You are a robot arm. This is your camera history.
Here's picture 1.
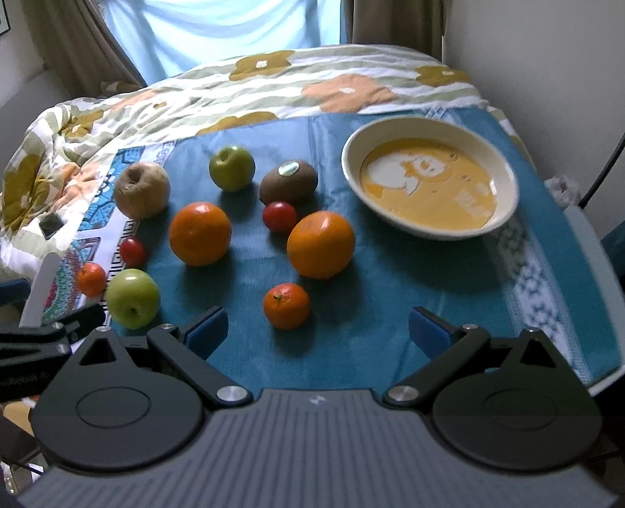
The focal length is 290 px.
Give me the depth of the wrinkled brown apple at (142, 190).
approximately 28 cm
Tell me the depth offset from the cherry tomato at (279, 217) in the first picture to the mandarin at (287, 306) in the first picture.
approximately -6 cm
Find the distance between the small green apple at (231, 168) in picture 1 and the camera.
approximately 31 cm
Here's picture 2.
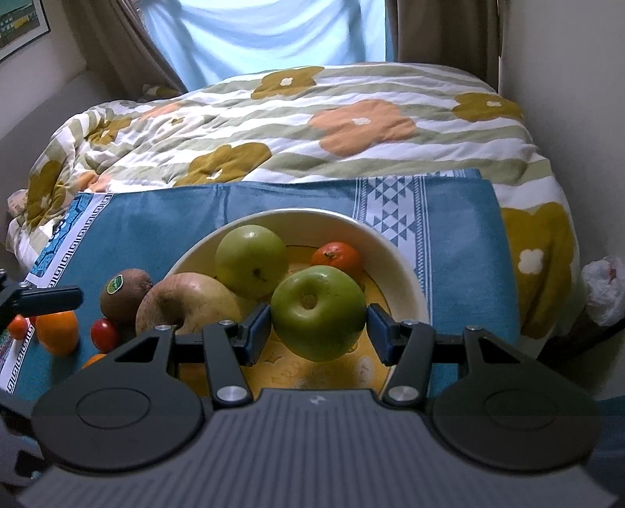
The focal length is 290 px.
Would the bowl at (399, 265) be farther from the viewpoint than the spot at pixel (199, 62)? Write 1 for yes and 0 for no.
0
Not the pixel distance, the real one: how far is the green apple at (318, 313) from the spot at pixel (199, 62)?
approximately 176 cm
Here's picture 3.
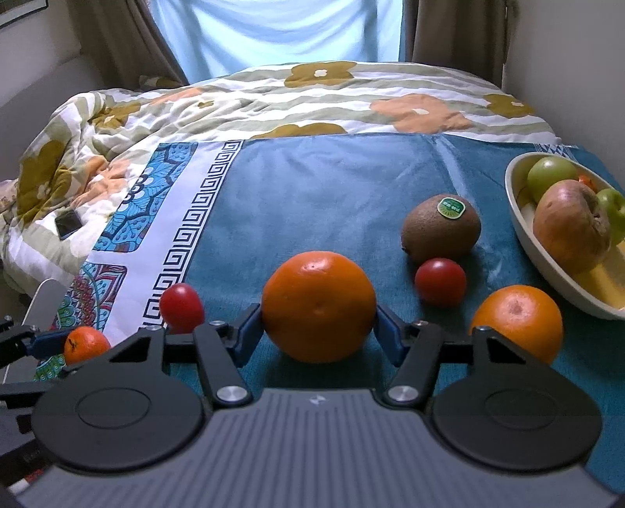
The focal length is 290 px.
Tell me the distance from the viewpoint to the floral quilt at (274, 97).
approximately 91 cm
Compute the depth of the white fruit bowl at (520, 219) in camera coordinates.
approximately 18 cm
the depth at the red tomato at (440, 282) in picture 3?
approximately 17 cm
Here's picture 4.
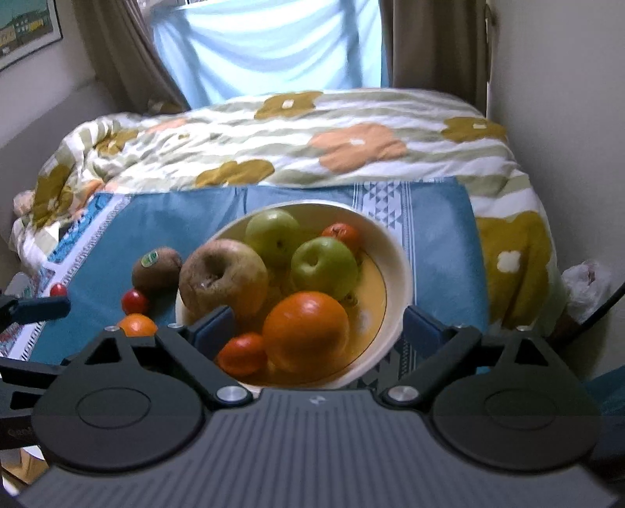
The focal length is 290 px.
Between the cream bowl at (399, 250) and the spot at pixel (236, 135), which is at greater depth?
the spot at pixel (236, 135)
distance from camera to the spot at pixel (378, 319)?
approximately 23 cm
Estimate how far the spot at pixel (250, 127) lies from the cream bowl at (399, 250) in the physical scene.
approximately 97 cm
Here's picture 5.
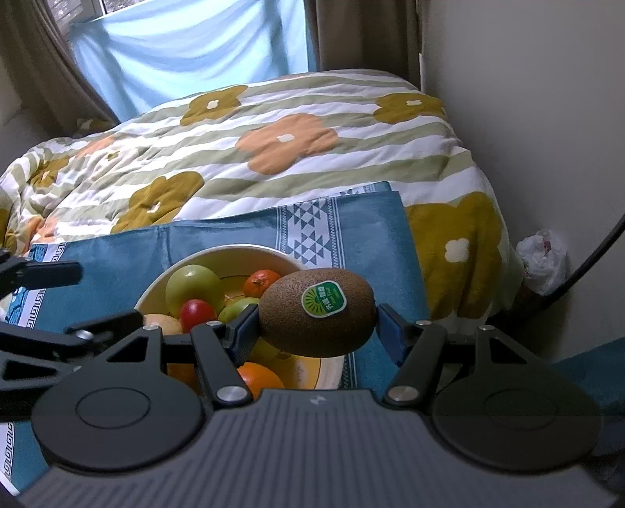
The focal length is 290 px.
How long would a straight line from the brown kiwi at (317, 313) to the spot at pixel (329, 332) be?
approximately 1 cm
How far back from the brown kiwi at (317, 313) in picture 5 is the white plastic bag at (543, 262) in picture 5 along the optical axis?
approximately 41 cm
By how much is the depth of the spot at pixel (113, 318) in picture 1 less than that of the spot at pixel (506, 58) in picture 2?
62 cm
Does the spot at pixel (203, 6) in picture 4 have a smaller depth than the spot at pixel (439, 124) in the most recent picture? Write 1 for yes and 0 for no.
0
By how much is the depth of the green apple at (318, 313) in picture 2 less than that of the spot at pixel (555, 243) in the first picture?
12 cm
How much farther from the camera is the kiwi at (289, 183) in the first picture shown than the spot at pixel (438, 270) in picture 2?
8 cm
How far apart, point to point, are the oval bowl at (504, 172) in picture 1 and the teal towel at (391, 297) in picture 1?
approximately 21 cm
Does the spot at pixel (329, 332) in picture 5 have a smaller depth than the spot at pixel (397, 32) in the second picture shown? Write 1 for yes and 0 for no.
1
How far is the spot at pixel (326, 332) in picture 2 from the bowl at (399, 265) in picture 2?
approximately 9 cm
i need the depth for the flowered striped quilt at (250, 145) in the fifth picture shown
approximately 79 cm
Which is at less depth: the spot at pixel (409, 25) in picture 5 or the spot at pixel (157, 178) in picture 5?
the spot at pixel (157, 178) in picture 5
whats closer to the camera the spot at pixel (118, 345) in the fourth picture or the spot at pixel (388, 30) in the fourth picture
the spot at pixel (118, 345) in the fourth picture
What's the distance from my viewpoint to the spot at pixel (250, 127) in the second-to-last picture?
approximately 104 cm
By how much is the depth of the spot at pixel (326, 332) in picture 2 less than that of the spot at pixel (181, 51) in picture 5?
103 cm
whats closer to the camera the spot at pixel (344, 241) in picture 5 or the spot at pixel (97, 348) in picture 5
the spot at pixel (97, 348) in picture 5
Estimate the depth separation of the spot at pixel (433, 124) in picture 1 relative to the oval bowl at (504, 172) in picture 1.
approximately 6 cm
